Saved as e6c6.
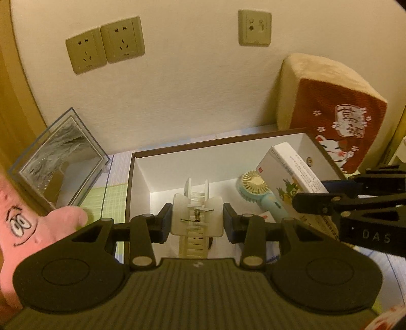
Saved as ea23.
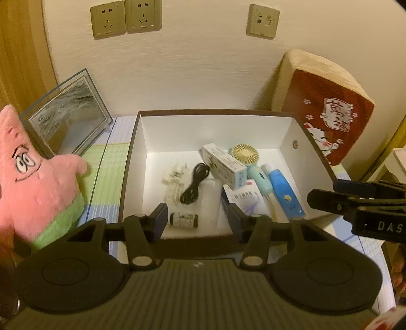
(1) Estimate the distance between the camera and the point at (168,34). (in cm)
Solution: About 37.8 cm.
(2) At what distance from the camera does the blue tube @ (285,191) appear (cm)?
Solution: Looks like 36.6 cm.
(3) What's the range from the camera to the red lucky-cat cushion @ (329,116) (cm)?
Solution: It's 35.6 cm away.
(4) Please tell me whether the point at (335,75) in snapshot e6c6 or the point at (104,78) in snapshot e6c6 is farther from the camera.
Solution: The point at (104,78) in snapshot e6c6 is further away.
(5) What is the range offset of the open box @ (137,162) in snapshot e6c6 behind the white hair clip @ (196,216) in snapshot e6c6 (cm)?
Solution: Just about 19.0 cm.
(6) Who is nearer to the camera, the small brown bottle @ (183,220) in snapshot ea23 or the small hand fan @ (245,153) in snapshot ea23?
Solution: The small brown bottle is closer to the camera.
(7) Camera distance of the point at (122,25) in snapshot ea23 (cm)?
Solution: The camera is 33.3 cm from the point at (122,25) in snapshot ea23.
